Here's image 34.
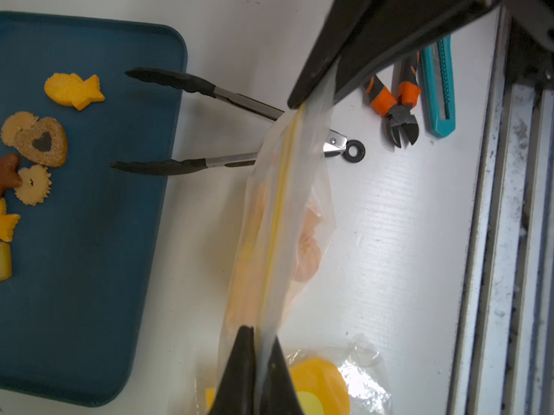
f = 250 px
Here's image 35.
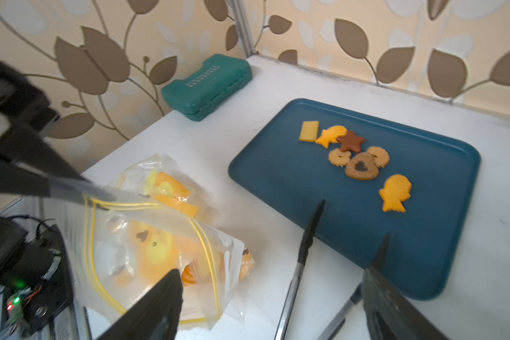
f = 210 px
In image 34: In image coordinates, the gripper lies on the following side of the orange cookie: right.
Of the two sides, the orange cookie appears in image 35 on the right.
